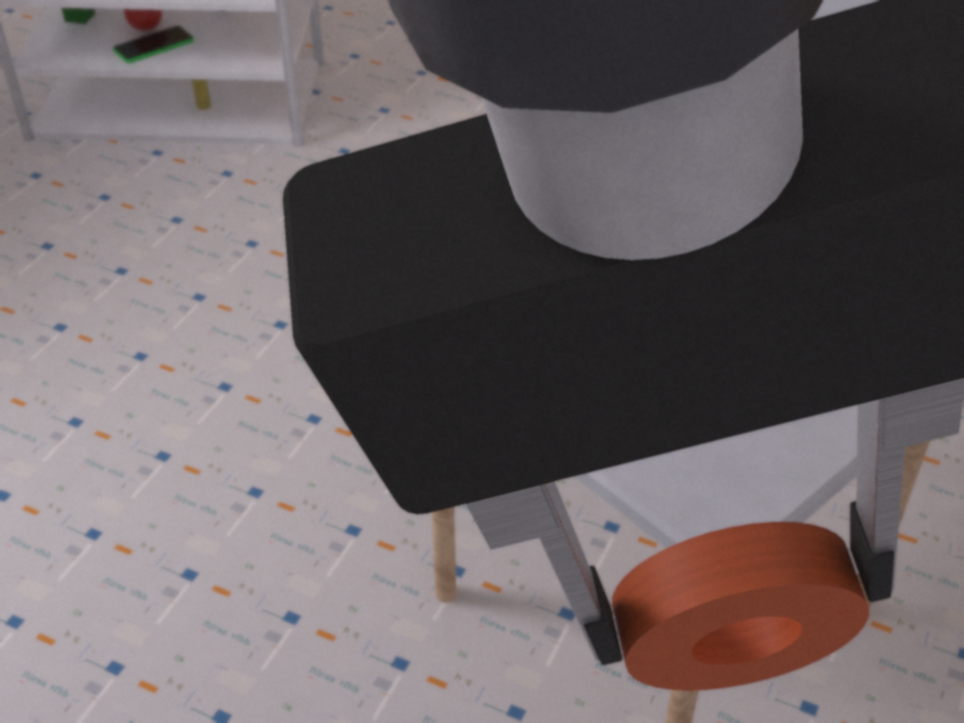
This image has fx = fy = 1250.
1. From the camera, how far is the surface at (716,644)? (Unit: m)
Approx. 0.372 m
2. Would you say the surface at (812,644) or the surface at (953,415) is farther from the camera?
The surface at (812,644)
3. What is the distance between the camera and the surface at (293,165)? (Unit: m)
Approx. 2.359 m
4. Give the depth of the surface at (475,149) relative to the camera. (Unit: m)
Approx. 0.214 m
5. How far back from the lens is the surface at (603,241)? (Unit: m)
Approx. 0.188 m
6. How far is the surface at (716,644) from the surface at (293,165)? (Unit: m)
Approx. 2.083 m
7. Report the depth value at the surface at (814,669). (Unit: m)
Approx. 1.559 m
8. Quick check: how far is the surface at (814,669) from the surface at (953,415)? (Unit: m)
Approx. 1.378 m
